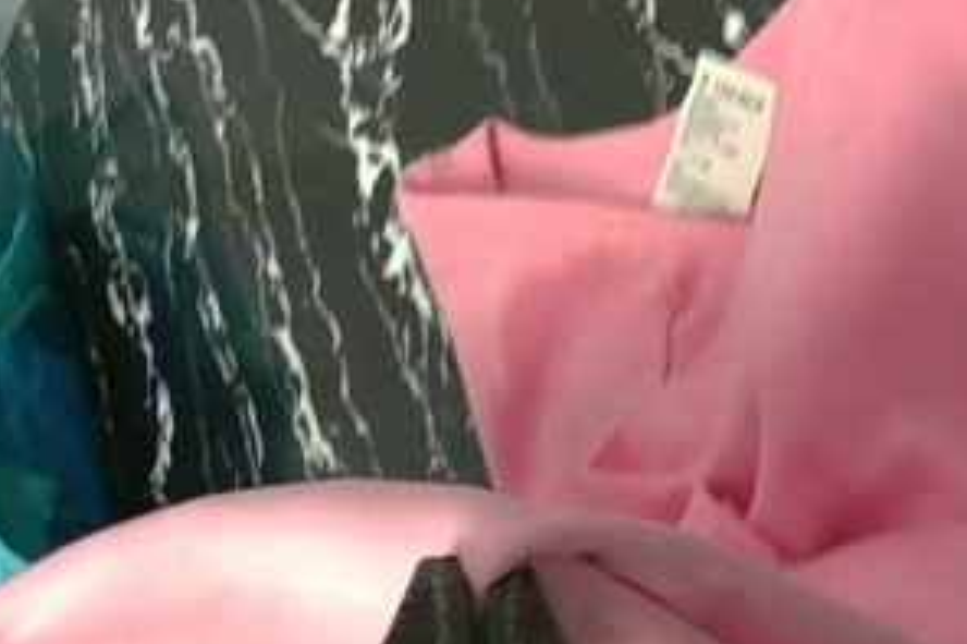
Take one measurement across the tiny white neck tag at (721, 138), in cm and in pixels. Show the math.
Real span ~ 3.4 cm
Opposite edges: (700, 215), (741, 70)
Span in the image = sqrt((741 - 700)**2 + (215 - 70)**2) = 151 px
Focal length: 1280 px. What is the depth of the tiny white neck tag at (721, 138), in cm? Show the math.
Distance from the camera = focal length * real span / span in the image = 1280 * 3.4 / 151 = 28.8 cm
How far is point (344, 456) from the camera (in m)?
0.487
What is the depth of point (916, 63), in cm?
24.0
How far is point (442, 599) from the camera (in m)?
0.130
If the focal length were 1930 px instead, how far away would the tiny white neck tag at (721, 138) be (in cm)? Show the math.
Distance from the camera = focal length * real span / span in the image = 1930 * 3.4 / 151 = 43.5 cm
